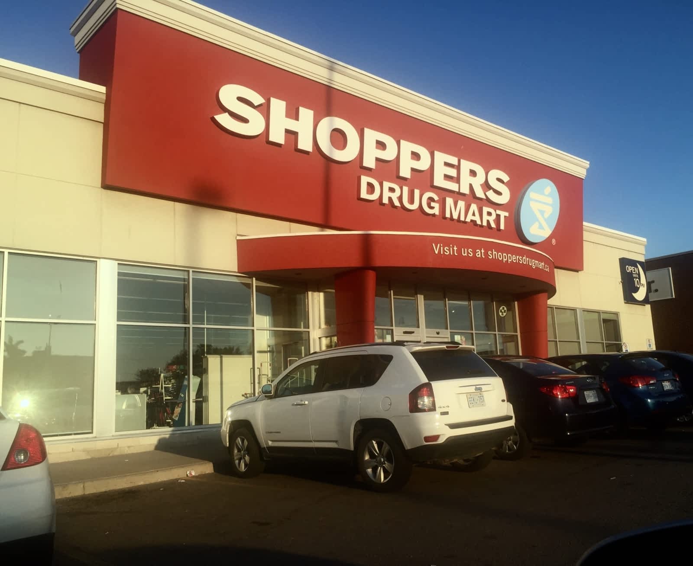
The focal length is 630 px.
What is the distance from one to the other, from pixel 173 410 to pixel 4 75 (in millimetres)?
7449

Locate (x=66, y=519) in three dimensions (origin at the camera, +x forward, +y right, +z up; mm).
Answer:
(7086, -3165, -2680)

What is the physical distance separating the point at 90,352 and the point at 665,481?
1030 centimetres

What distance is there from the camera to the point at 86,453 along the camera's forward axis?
39.1ft

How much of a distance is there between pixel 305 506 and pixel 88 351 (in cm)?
723

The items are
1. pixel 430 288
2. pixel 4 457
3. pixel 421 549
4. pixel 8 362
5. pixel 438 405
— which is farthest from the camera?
pixel 430 288

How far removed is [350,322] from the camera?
49.1 ft

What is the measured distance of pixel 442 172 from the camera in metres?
19.2

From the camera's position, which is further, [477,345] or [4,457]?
[477,345]

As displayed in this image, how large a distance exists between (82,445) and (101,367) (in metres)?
1.51

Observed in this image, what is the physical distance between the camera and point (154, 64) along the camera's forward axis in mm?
13641

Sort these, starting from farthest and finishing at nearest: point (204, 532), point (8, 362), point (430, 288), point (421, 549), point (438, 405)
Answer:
point (430, 288) > point (8, 362) > point (438, 405) > point (204, 532) > point (421, 549)

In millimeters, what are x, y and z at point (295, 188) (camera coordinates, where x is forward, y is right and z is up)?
(15812, -1297, 2391)

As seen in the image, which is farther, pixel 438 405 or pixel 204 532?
pixel 438 405

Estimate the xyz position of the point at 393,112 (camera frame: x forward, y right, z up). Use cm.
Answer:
(1811, 135, 493)

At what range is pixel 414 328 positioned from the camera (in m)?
18.0

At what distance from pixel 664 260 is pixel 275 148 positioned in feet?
119

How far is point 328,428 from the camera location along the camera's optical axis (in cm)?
819

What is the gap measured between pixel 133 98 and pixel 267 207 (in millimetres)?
3868

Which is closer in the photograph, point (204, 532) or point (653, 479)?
point (204, 532)

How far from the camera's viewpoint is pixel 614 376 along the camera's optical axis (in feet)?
37.6

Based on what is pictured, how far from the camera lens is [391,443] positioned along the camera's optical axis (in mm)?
7488

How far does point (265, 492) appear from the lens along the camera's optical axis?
8.09 meters
